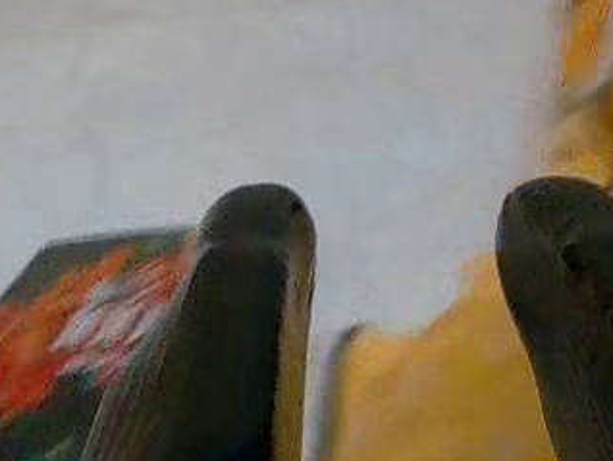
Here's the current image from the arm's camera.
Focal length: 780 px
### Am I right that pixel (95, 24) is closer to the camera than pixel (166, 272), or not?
no

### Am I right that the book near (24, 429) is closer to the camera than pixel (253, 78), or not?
yes

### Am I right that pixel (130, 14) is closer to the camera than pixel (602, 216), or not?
no

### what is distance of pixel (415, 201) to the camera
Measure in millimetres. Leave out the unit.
385

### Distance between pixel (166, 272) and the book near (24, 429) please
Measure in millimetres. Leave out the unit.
86

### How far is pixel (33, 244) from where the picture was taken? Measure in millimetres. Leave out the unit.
412

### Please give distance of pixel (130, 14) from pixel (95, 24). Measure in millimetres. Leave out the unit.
31

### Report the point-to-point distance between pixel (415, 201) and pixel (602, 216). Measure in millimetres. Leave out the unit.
302

